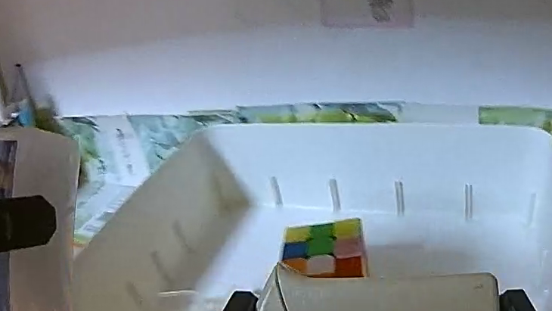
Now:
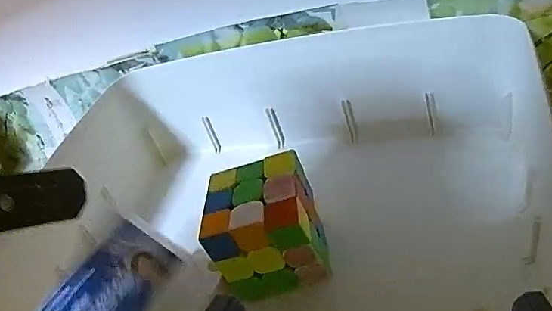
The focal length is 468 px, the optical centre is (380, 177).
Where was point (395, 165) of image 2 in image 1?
[433, 240]
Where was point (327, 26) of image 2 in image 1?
[392, 118]
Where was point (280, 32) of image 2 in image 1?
[351, 116]
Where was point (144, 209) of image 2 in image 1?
[208, 246]
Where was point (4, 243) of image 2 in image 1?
[90, 255]
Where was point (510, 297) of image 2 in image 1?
out of view
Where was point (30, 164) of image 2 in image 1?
[87, 184]
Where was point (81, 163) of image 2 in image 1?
[161, 198]
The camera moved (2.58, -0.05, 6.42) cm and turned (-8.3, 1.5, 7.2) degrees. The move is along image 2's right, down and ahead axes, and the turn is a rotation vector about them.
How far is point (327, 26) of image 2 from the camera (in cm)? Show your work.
Same point in image 1: (392, 118)
Lens distortion: too large to triangulate
Depth by eye ≈ 29.7 cm
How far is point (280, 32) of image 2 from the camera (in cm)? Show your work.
Same point in image 1: (351, 116)
Lens distortion: too large to triangulate
Depth by eye ≈ 30.5 cm
